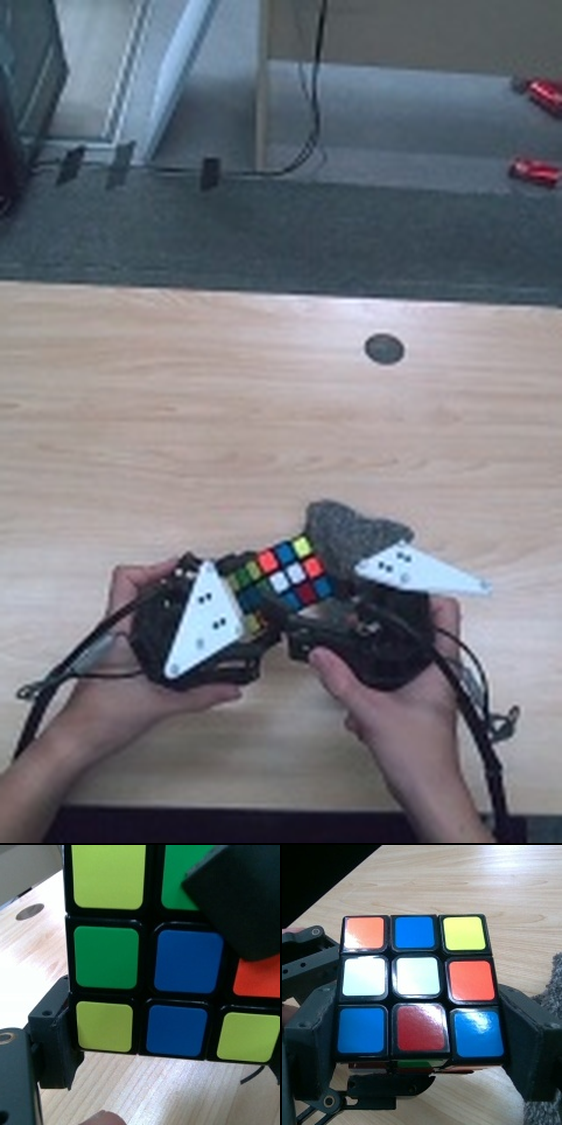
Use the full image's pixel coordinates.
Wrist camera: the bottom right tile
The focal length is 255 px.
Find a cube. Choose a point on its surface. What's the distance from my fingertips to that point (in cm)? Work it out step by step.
Where the fingertips would meet: pixel (413, 999), depth ~ 11.2 cm
Cube: pixel (417, 985), depth ~ 8.9 cm
Ahead = object depth - fingertip depth = 8.9 - 11.2 = -2.3 cm
Right of the fingertips ~ 0.0 cm
Down from the fingertips ~ -0.6 cm
Total distance = sqrt(ahead**2 + right**2 + down**2) = sqrt((-2.3)**2 + 0.0**2 + (-0.6)**2) = 2.4 cm
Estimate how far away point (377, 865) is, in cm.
52.8
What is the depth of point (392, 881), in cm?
44.7
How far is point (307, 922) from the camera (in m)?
0.472
